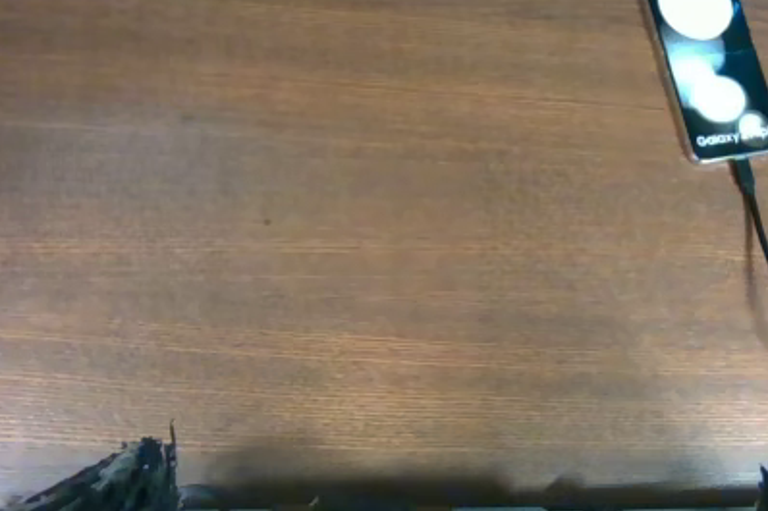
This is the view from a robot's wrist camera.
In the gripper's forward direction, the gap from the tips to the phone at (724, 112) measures 14 inches.
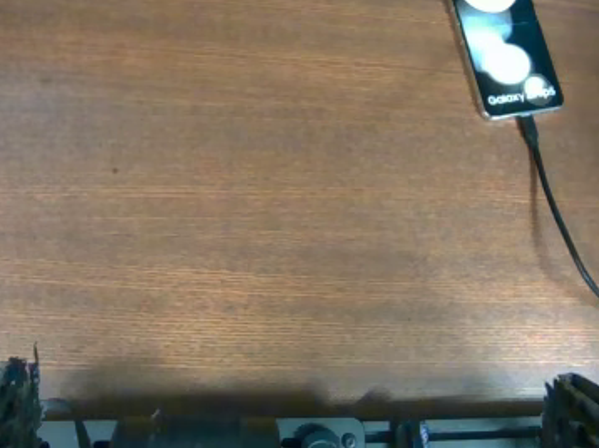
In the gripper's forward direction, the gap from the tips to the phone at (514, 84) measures 14 inches.
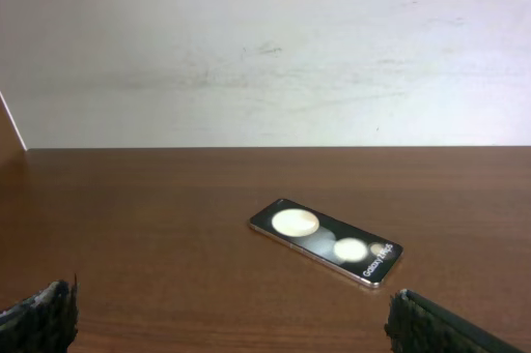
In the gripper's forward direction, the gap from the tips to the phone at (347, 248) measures 9 inches.
